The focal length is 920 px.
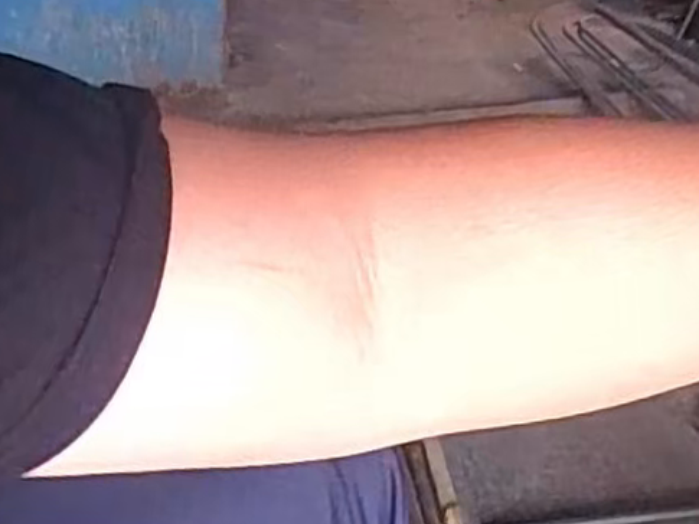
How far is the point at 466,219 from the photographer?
259mm

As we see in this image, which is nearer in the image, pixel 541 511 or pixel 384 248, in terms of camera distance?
pixel 384 248

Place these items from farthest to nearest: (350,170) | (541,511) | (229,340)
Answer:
(541,511) > (350,170) > (229,340)

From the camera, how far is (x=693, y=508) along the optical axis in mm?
944

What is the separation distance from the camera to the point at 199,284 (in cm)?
22.3

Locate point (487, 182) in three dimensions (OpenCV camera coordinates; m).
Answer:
(0.040, -0.023, 0.261)

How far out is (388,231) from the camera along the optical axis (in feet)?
0.837

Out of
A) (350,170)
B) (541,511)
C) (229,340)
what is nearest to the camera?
(229,340)

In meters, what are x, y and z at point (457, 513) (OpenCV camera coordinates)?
(0.108, 0.245, 0.938)

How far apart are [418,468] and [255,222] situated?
773 mm

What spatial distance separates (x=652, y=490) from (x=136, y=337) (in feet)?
2.824

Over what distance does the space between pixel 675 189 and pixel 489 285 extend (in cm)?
6.4

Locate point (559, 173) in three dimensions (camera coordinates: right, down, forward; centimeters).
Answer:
(6.1, -2.6, 26.2)

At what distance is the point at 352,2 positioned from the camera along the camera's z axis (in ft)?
9.113

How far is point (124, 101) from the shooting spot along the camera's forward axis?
240 mm

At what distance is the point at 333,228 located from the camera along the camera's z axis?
24.5 centimetres

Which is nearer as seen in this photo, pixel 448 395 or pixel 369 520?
pixel 448 395

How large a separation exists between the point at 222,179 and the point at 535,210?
0.089 metres

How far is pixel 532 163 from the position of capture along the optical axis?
0.263 m

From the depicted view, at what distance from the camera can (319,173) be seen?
25.2 cm

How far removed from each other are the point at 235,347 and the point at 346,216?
0.150 feet
